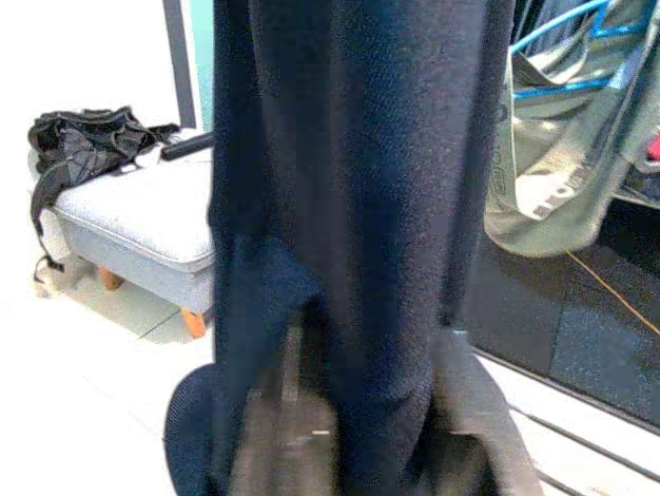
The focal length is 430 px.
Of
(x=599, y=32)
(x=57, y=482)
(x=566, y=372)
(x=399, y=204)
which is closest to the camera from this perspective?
(x=399, y=204)

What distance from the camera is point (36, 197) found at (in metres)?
0.929

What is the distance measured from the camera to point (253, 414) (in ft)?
0.213

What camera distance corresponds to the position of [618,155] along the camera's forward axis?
43.4 centimetres

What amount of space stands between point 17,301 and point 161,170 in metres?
0.511

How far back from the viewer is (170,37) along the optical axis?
1171 mm

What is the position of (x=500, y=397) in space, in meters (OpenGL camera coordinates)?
(0.028, -0.024, -0.070)

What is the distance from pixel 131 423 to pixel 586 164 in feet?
2.964

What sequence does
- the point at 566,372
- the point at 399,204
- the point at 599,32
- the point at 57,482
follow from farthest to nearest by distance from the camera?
the point at 566,372 > the point at 57,482 > the point at 599,32 > the point at 399,204

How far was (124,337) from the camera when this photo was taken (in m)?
1.035

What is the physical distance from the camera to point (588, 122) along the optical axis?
434 millimetres

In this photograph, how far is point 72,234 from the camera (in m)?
0.987

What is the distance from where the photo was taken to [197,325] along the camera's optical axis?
3.350ft

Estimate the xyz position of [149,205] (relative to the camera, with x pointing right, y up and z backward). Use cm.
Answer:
(-37.9, 8.9, -89.1)

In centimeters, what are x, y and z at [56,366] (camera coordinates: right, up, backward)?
(-61.6, -26.7, -95.8)

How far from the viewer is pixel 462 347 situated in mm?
79

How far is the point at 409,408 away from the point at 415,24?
54 mm

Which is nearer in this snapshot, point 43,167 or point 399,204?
point 399,204

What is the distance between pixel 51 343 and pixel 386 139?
3.897ft

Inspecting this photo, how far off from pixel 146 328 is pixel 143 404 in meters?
0.222

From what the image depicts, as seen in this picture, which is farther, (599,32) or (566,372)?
(566,372)

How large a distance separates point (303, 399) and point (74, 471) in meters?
0.941

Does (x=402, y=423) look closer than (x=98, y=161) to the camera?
Yes
